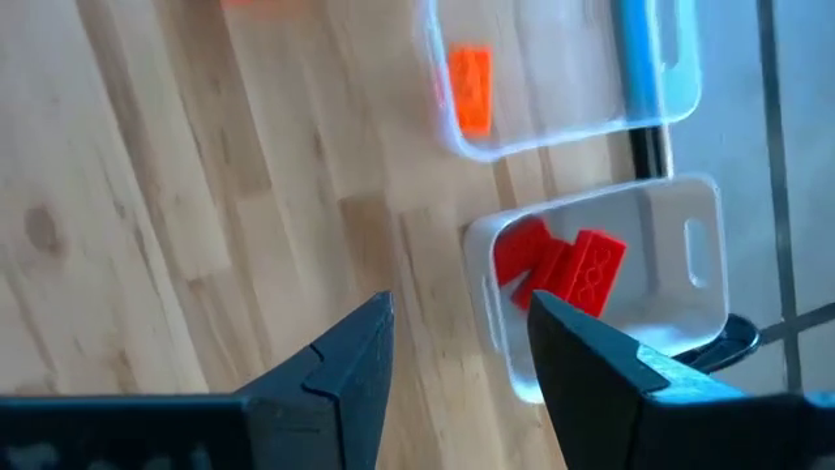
Nudging the red studded block near (543, 276) so it sits further from the image's vertical centre line means moving it which way, right or left?
right

Bucketing x into two bins where bin 0 is the right half, which does the red studded block near (543, 276) fall in, column 1 or column 0?
column 0

